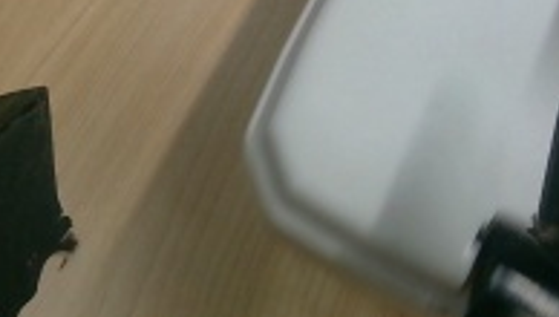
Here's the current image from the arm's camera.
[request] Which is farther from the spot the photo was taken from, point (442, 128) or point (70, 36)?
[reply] Point (70, 36).
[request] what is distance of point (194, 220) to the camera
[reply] 281 millimetres.
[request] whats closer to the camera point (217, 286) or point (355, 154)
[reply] Point (355, 154).
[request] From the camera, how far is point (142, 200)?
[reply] 283 millimetres.
